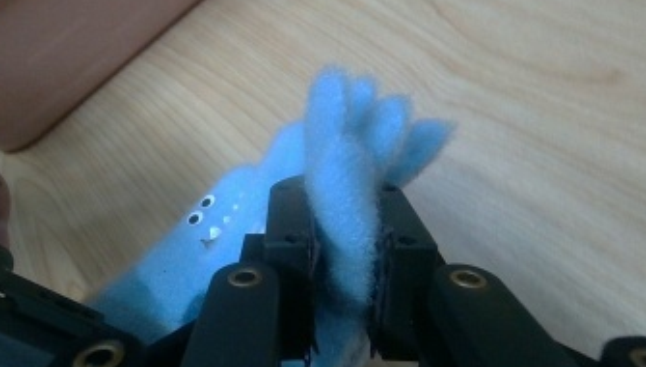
further back: the surface at (297, 275) or the surface at (538, 51) - the surface at (538, 51)
further back: the surface at (230, 302) or the surface at (365, 155) - the surface at (365, 155)
further back: the surface at (54, 26) or the surface at (623, 284) - the surface at (54, 26)
depth to the surface at (45, 85) - 8.9 in
Euclidean the surface at (538, 51)–the surface at (54, 26) - 9.4 in
